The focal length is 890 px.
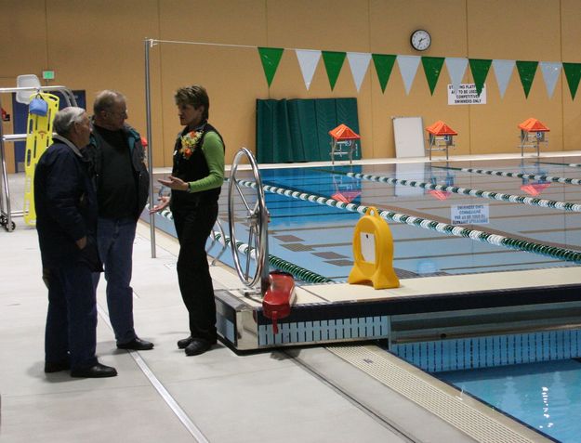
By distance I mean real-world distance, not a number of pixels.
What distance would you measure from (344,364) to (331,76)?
664cm

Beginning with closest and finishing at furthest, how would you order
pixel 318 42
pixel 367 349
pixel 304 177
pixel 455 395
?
pixel 455 395 → pixel 367 349 → pixel 304 177 → pixel 318 42

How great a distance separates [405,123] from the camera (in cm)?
2273

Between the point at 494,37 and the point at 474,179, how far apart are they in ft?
29.8

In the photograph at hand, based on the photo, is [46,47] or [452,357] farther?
[46,47]

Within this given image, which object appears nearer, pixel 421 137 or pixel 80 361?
pixel 80 361

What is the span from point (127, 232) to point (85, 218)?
0.46 meters

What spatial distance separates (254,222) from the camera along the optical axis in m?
4.77

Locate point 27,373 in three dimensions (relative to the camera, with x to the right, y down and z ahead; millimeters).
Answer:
(-1235, 715, 4156)

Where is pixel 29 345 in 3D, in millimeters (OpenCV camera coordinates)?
(-1395, 660, 4730)

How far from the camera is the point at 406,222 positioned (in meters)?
10.1

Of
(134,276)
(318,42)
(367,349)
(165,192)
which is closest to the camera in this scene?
(367,349)

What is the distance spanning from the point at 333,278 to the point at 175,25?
49.4ft

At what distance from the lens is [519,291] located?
4.77 metres

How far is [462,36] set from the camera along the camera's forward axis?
2330 centimetres

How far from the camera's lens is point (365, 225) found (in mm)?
5066

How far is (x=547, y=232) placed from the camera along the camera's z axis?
360 inches

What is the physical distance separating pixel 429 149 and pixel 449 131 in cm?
183

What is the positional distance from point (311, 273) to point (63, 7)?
48.6 ft

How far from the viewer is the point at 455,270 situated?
715 cm

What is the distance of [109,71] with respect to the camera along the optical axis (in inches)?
802

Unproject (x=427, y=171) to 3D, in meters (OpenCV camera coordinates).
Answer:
(2.78, -1.02, 18.02)

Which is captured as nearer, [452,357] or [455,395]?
[455,395]
